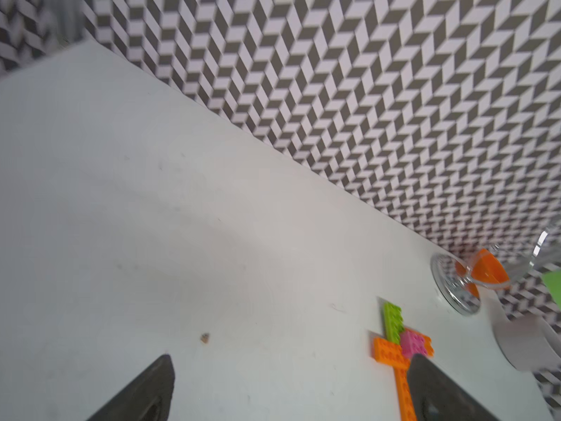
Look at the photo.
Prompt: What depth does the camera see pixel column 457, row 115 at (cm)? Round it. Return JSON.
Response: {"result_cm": 46}

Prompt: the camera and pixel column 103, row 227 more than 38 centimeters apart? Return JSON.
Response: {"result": false}

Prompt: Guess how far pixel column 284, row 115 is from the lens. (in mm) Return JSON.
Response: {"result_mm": 493}

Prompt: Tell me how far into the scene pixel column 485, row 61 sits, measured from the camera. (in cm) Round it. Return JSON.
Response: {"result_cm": 40}

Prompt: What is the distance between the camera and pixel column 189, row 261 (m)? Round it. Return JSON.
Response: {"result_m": 0.29}

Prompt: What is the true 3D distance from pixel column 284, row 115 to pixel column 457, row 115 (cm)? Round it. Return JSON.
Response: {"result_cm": 32}

